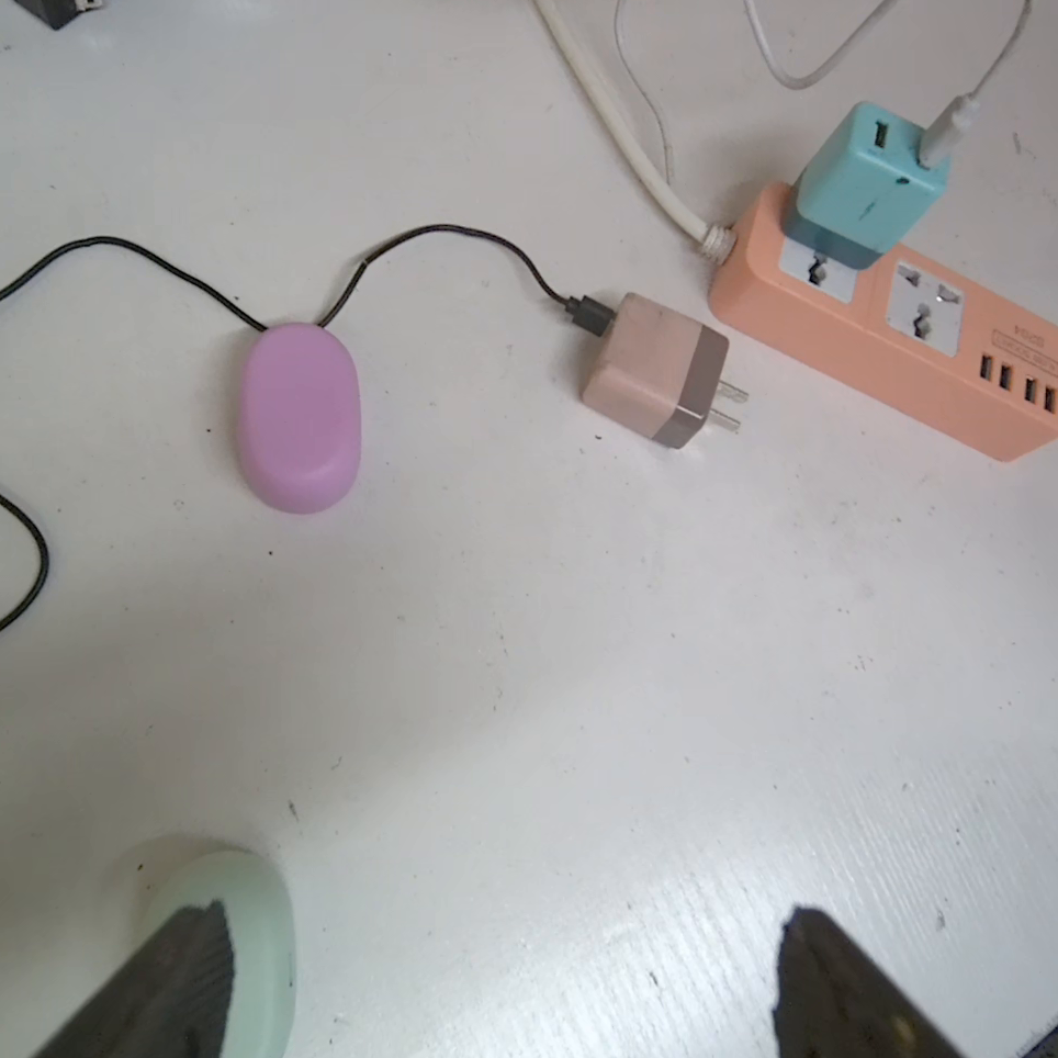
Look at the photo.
If the orange power strip should be pushed away from the beige adapter, do the fingers go on its left or right side in the camera image? left
Would pulling the beige adapter toward the orange power strip mean dragging it to the left in the image? no
